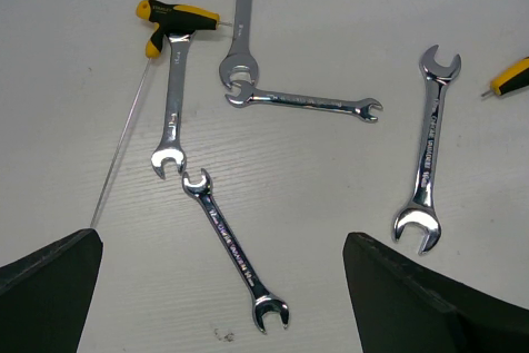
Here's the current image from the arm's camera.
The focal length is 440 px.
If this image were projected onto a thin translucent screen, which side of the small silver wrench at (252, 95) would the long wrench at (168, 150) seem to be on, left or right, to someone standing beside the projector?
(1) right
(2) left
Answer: (2)
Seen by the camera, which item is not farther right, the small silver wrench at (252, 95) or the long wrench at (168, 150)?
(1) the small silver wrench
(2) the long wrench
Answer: (2)
